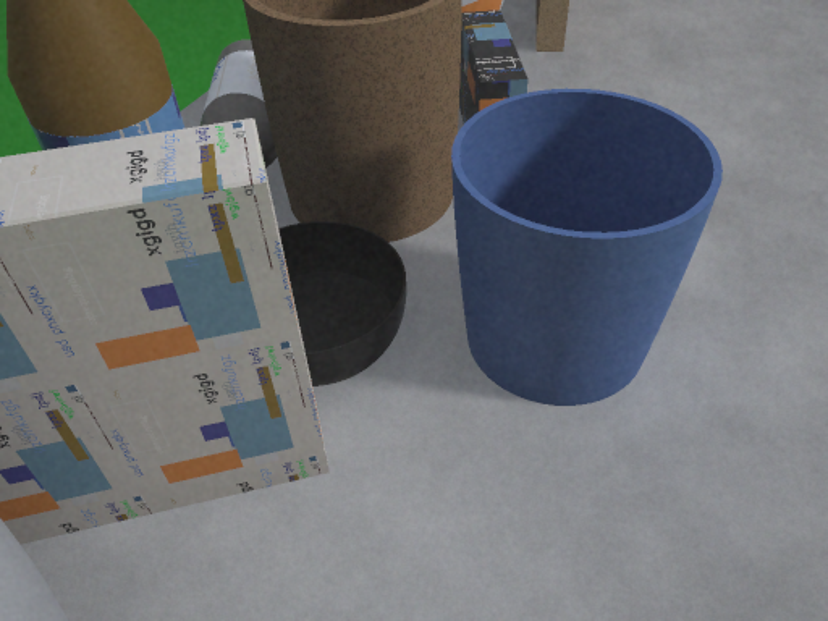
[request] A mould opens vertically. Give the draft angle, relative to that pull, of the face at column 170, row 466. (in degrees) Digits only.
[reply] 0
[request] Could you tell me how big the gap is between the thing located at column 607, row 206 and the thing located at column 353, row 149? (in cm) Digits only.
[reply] 4.5
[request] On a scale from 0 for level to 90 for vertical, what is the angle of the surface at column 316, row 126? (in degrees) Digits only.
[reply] 89
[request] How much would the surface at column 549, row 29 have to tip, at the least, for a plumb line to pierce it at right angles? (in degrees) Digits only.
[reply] 90
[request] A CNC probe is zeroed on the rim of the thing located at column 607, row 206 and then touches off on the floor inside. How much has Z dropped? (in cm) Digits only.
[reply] 9.0
